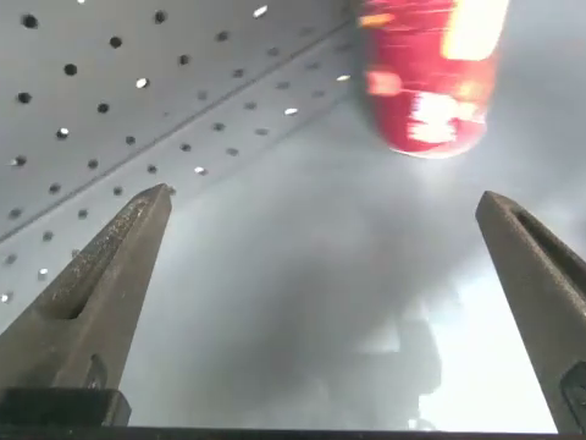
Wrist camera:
1. how far away is pixel (x=491, y=165) from the camera in this shot
Measure in centimetres.
The camera depth at pixel (x=491, y=165) is 26.4 cm.
2. I want to know how far pixel (x=515, y=232) is from the camera. Measure in centimetres.
The camera sees pixel (x=515, y=232) at a depth of 10.5 cm.
3. How much distance separates the camera from pixel (x=471, y=169), in centimetres?
Pixel (x=471, y=169) lies at roughly 26.5 cm from the camera.
4. What's the camera's distance to pixel (x=537, y=138), in centimetres?
The range from the camera to pixel (x=537, y=138) is 26.9 cm.
5. Measure pixel (x=21, y=357) to pixel (x=471, y=169), straight line. Measure in centimetres.
Taking depth into account, pixel (x=21, y=357) and pixel (x=471, y=169) are 26.4 cm apart.
6. What's the depth to pixel (x=436, y=238), in centimetres?
The depth of pixel (x=436, y=238) is 24.1 cm.
7. Given pixel (x=21, y=357) and pixel (x=144, y=359), return the one closer to the camera.
Of pixel (x=21, y=357) and pixel (x=144, y=359), the lower depth value goes to pixel (x=21, y=357).
